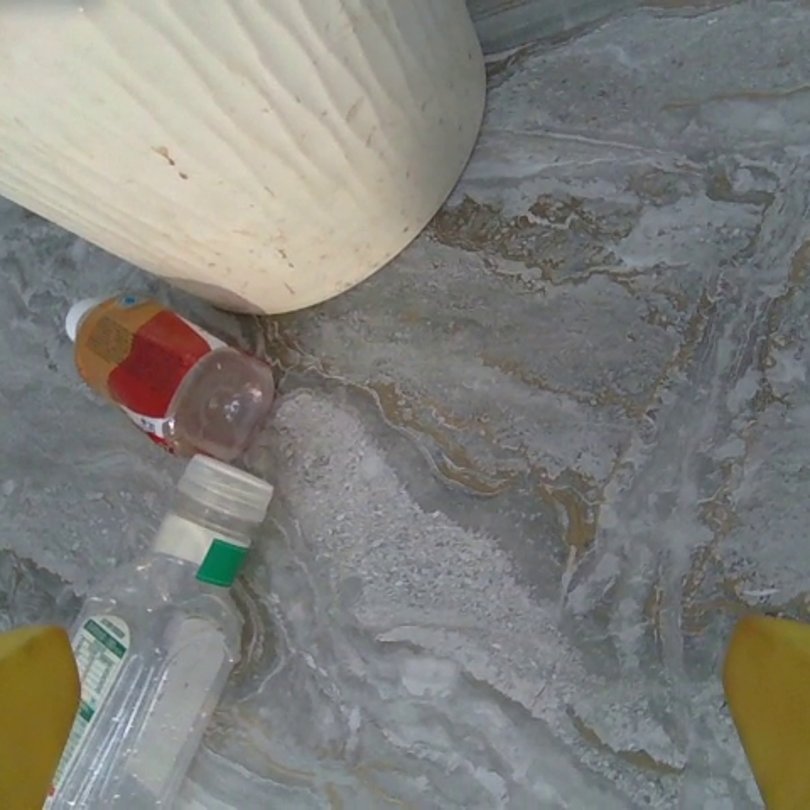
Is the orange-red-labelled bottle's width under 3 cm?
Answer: nope
